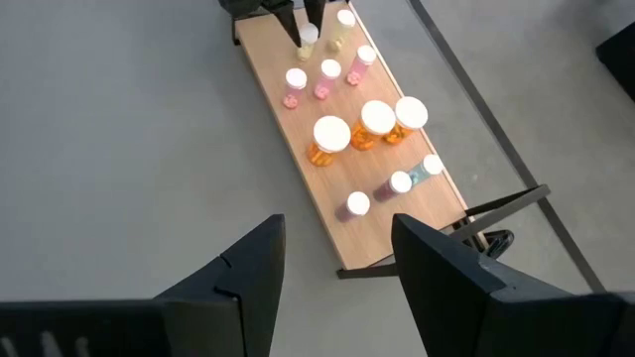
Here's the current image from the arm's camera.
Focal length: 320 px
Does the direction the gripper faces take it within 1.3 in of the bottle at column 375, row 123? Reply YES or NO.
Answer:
NO.
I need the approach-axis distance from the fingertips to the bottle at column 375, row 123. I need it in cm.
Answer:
29.4 cm.
